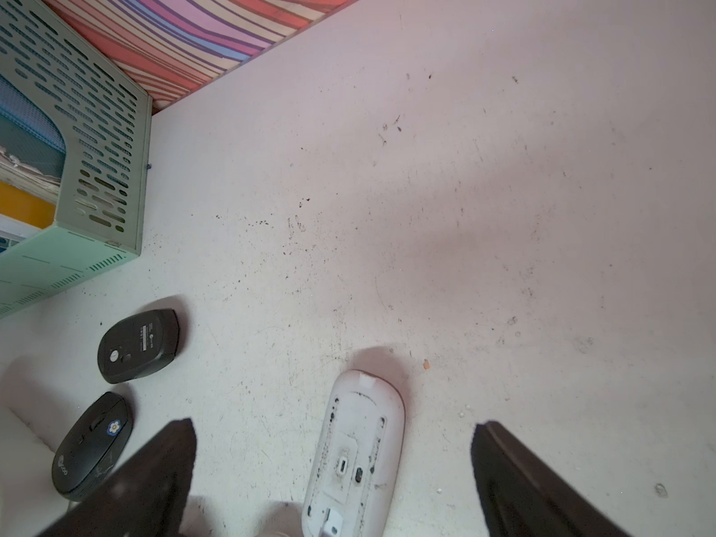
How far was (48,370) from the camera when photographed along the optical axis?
362mm

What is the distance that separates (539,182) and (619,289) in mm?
83

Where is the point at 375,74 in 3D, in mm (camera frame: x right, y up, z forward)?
(17, 186, 310)

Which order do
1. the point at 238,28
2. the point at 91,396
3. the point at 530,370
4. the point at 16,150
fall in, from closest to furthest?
the point at 530,370 < the point at 16,150 < the point at 91,396 < the point at 238,28

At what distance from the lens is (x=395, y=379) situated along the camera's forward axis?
0.736ft

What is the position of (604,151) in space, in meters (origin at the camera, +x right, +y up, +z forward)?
(0.170, 0.076, 0.221)

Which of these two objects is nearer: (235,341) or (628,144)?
(628,144)

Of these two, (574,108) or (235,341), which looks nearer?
(574,108)

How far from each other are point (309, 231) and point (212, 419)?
18.3cm

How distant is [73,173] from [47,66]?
0.117 m

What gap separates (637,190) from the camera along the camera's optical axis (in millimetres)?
208

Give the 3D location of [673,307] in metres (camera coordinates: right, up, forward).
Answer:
(0.181, -0.021, 0.186)

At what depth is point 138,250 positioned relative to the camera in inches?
14.16

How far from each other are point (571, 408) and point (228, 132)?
1.360ft

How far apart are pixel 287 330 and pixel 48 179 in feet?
0.950

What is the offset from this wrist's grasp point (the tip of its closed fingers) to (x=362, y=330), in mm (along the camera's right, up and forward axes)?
(8, 4, 147)

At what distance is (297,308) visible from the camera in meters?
0.267

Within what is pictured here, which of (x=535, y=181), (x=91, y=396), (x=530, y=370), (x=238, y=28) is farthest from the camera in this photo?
(x=238, y=28)

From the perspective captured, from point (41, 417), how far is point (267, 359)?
33.1 centimetres

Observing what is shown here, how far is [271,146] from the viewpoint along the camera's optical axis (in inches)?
13.14

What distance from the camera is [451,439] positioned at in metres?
0.203

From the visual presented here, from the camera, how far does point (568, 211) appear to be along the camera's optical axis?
0.218 m

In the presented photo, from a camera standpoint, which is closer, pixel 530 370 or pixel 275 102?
pixel 530 370

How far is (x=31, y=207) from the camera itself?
0.282 metres

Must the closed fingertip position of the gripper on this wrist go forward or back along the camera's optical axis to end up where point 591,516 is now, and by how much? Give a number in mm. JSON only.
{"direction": "back", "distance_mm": 31}

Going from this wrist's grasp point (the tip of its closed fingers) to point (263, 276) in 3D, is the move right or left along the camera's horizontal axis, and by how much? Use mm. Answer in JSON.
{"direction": "left", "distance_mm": 88}

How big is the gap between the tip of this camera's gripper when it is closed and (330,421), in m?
0.121
